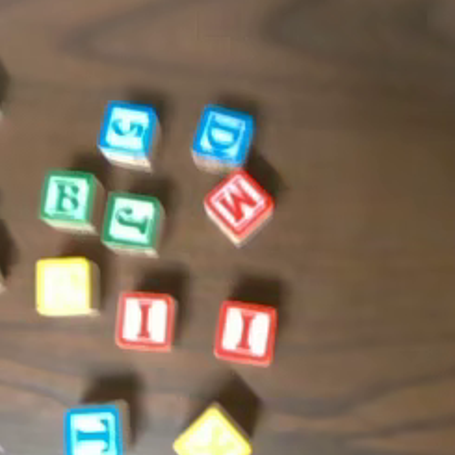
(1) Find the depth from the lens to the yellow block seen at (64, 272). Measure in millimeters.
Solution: 351 mm
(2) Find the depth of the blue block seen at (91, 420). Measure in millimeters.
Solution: 330 mm
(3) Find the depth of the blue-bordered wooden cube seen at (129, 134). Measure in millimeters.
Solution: 366 mm
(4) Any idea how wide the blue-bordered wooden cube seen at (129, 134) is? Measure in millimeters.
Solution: 34 mm
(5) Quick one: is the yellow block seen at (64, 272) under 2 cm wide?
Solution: no
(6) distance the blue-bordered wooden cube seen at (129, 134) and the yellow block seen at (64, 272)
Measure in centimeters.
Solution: 9.0 cm
